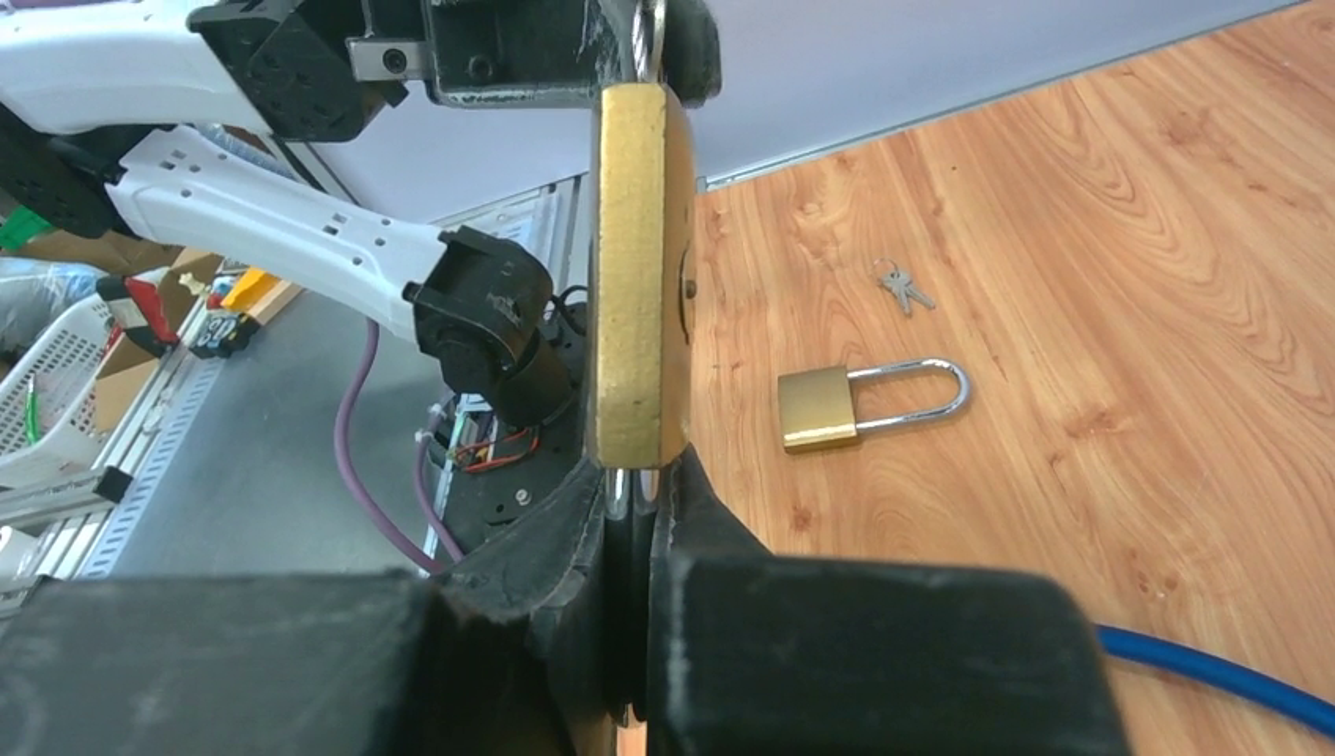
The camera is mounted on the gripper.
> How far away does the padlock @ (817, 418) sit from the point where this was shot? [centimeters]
The depth is 41.9 centimeters.
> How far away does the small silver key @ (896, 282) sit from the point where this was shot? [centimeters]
The depth is 48.0 centimeters.
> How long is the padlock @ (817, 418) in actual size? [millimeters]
around 114 millimeters
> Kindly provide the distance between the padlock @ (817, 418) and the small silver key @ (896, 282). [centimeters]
Estimated: 13.1 centimeters.
